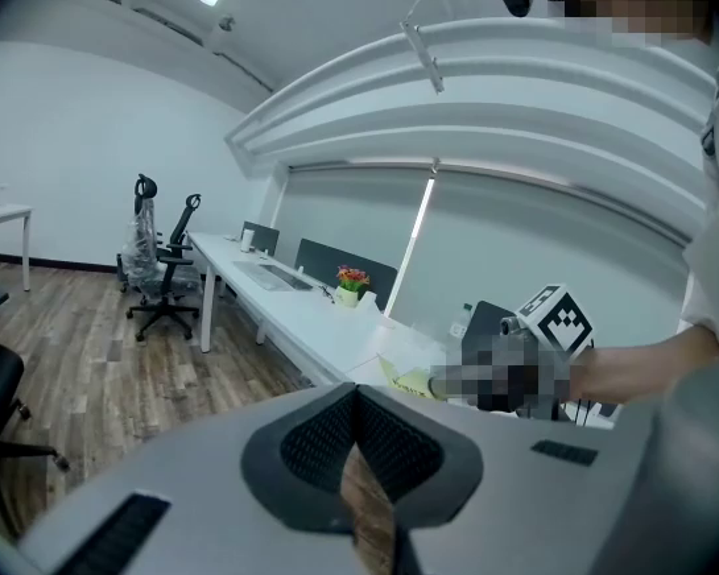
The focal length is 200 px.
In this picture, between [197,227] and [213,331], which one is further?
[197,227]

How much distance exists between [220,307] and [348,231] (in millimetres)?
1670

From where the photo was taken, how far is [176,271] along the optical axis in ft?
4.160

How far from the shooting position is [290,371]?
1.446 m

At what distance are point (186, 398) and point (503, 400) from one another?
1380mm

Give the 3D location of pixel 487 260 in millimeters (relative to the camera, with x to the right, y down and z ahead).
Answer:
(719, -153, 1011)

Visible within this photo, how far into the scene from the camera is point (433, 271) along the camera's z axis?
3.894 ft

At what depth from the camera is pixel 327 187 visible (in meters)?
1.770

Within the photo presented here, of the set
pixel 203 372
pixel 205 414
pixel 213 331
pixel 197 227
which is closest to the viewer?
pixel 205 414

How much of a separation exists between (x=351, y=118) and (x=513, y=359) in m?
1.761

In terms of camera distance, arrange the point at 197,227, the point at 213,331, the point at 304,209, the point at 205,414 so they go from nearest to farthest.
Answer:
1. the point at 205,414
2. the point at 213,331
3. the point at 304,209
4. the point at 197,227

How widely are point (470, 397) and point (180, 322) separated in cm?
189.4

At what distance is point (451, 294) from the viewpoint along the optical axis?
1115mm

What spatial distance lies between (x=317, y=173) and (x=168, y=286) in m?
1.694

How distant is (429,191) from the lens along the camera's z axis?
1222 millimetres

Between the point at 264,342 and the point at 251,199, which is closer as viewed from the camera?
the point at 264,342

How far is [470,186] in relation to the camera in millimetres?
1071

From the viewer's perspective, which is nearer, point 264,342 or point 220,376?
point 220,376

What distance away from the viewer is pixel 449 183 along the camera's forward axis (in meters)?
1.147

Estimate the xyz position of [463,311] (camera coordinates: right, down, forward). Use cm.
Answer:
(41.1, 9.6, 73.4)

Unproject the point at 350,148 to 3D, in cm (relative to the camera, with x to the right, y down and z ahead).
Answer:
(-7.0, -114.3, 144.3)

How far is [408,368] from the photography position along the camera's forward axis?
0.549 metres

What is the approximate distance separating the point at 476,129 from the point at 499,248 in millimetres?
683
